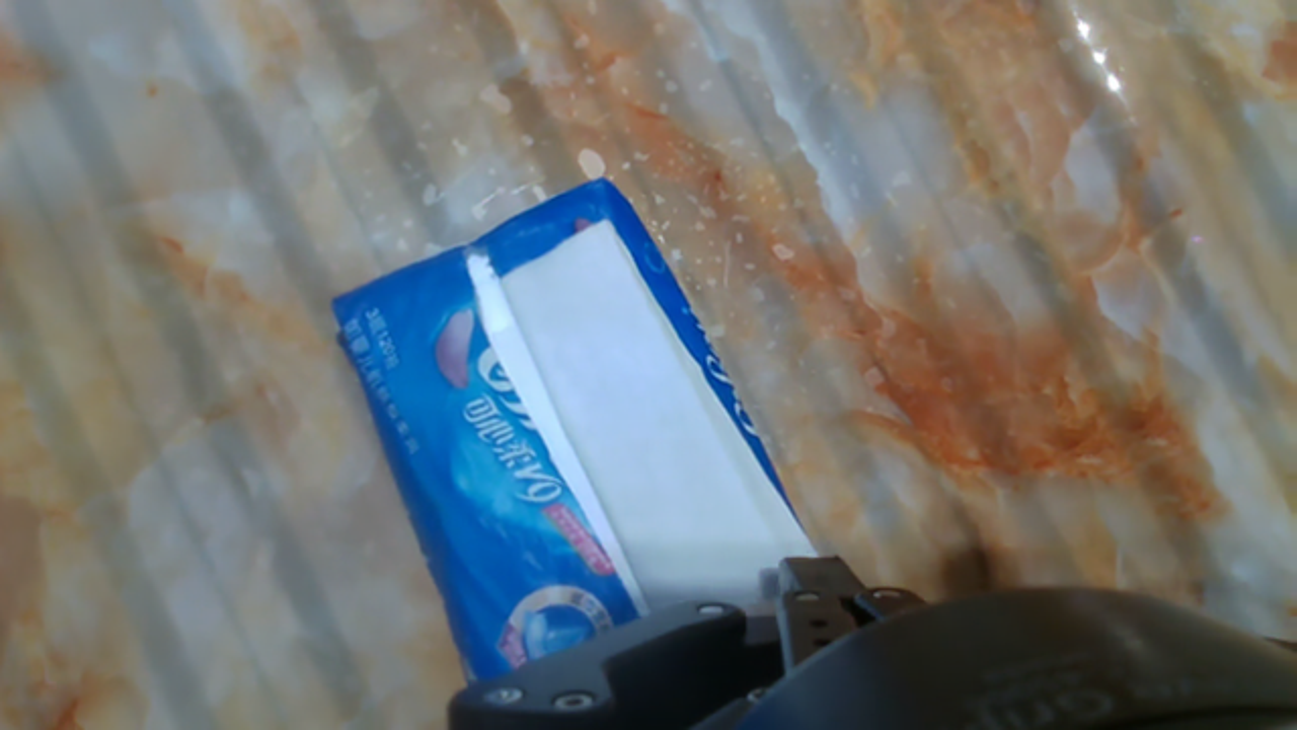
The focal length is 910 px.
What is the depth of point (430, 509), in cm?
24.8
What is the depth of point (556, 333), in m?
0.249
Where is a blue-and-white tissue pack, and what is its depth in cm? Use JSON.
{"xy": [592, 493], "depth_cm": 24.6}
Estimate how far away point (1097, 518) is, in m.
0.316
